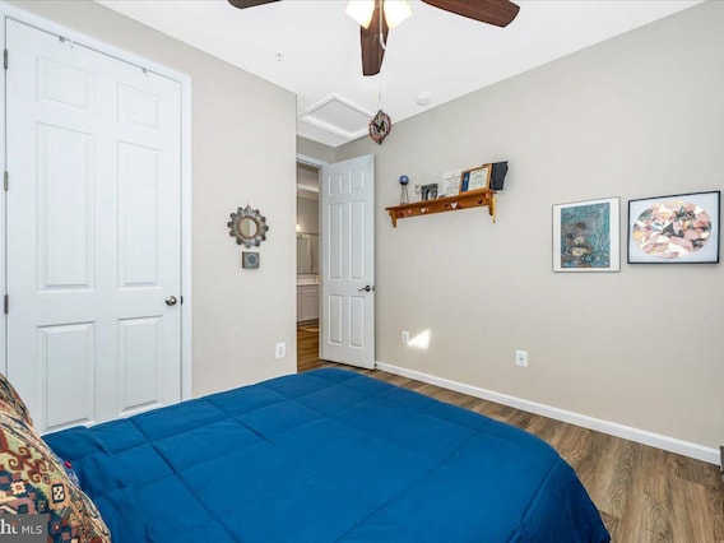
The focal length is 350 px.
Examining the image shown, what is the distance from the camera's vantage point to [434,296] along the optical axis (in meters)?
3.47

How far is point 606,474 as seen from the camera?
196 cm

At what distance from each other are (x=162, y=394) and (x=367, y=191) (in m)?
2.71

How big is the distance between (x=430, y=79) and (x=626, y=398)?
9.40 feet

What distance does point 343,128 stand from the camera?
3997mm

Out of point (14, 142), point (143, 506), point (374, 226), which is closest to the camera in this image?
point (143, 506)

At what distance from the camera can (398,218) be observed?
376 cm

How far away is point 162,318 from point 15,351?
74 cm

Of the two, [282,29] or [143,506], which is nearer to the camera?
[143,506]

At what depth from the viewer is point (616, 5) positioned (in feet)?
6.93

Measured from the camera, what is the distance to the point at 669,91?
7.16 feet

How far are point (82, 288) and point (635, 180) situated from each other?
364 cm

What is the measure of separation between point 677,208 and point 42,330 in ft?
12.7

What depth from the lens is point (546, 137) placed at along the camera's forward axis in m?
2.71

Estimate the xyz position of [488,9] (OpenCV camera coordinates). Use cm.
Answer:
(63, -130, 170)

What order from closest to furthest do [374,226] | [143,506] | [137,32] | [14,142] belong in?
[143,506] < [14,142] < [137,32] < [374,226]

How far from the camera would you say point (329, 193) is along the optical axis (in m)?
4.29

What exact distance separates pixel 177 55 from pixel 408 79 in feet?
5.87

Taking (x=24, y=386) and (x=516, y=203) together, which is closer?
(x=24, y=386)

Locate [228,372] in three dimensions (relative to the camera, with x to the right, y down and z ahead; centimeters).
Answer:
(-107, 81, 279)

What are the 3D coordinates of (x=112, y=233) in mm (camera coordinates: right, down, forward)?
(-1608, -244, 2260)

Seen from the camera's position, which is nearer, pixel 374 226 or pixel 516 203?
pixel 516 203

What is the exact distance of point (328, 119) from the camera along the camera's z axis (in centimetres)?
377
